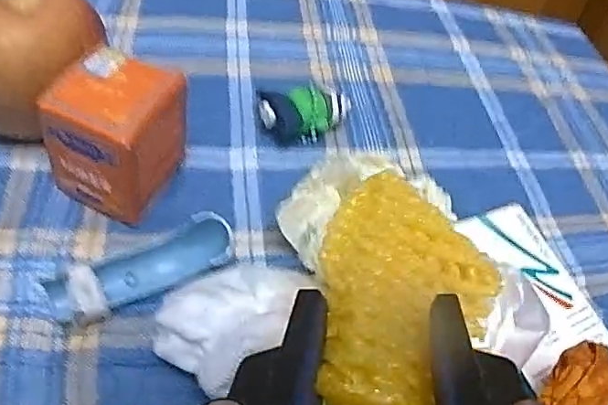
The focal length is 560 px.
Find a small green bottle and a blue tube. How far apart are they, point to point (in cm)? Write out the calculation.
Small green bottle: at (304, 112), depth: about 26.2 cm
Blue tube: at (158, 273), depth: about 19.5 cm
Offset across the image: about 8.0 cm
Depth offset = 26.2 - 19.5 = 6.7 cm
Distance = sqrt(offset across the image^2 + depth offset^2) = sqrt(8.0^2 + 6.7^2) = 10.4 cm
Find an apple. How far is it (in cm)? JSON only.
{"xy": [25, 63], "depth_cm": 18.3}
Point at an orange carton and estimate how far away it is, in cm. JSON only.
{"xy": [113, 130], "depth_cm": 17.8}
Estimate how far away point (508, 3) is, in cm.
153.7
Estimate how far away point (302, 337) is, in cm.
9.8
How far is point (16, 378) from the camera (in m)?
0.15
